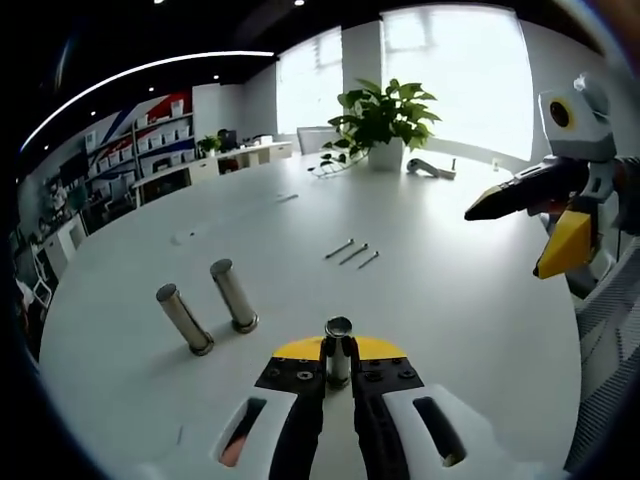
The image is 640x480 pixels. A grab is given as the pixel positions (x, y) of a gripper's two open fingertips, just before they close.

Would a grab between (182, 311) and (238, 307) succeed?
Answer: No

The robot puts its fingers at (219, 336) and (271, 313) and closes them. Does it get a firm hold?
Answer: No

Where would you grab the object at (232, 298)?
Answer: [[211, 306], [255, 287]]

